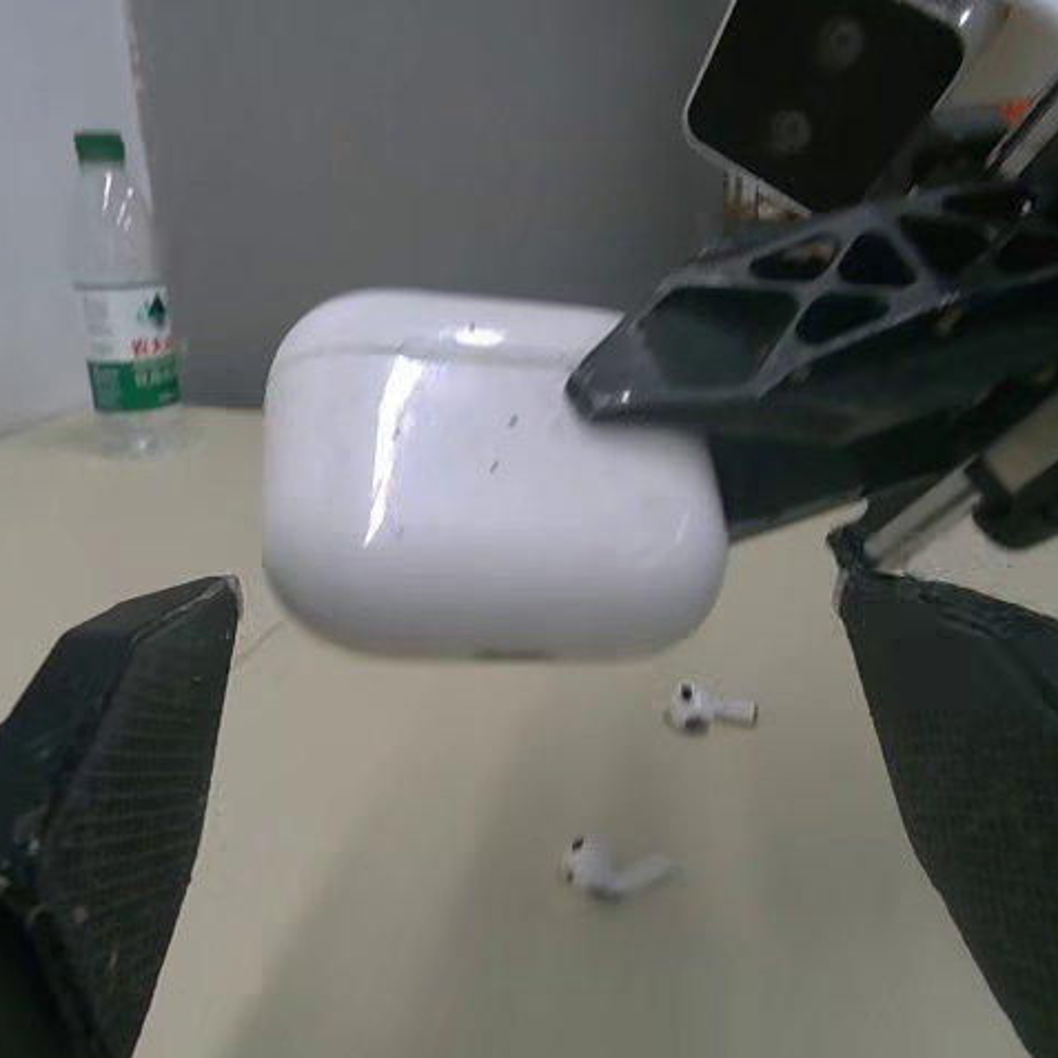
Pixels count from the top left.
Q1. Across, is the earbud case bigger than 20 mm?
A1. yes

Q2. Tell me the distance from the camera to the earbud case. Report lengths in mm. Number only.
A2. 92

